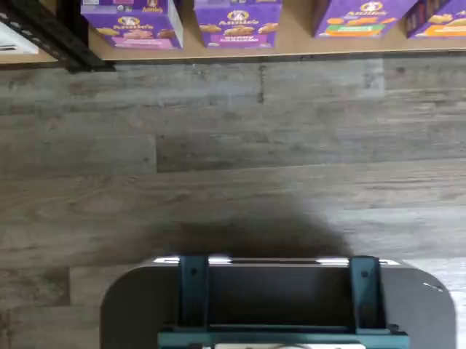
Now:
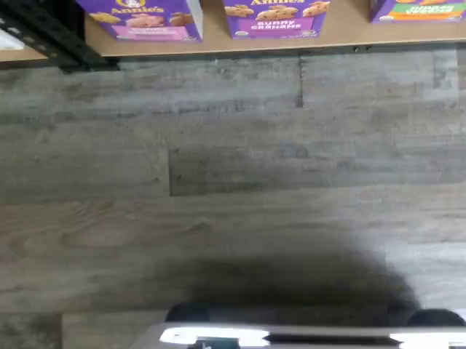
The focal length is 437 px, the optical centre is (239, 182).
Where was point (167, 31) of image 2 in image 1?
[155, 42]
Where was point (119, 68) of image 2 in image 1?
[115, 70]
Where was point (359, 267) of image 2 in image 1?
[306, 228]
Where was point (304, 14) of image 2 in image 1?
[260, 31]
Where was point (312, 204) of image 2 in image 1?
[270, 179]
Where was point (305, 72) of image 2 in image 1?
[265, 75]
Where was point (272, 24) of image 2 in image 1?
[236, 38]
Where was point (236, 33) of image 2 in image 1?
[209, 44]
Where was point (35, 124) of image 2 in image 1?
[46, 114]
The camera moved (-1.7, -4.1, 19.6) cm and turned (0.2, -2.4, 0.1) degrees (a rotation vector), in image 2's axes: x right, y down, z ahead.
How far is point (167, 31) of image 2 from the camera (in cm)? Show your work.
Match in image 1: (155, 42)
Lens distortion: small
With the camera's turn undone = (155, 42) rotated by (-0.2, 2.4, -0.1) degrees = (174, 45)
Parallax in y = 45 - 31 = 14 px
Pixels from centre = 45 - 182 = -137 px
Depth = (focal length · move down - pixels from centre · move ahead) / parallax = (437 · (-4.1) - (-137) · 19.6) / 14 = (-1791.7 - (-2685.2)) / 14 = 893.5 / 14 = 63.8 cm
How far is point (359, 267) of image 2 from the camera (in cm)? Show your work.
Match in image 1: (306, 228)
Lens distortion: small
With the camera's turn undone = (306, 228) rotated by (-0.2, 2.4, -0.1) degrees = (325, 230)
Parallax in y = 230 - 267 = -37 px
Pixels from centre = 230 - 182 = 48 px
Depth = (focal length · move down - pixels from centre · move ahead) / parallax = (437 · (-4.1) - 48 · 19.6) / (-37) = (-1791.7 - 940.8) / (-37) = -2732.5 / (-37) = 73.9 cm
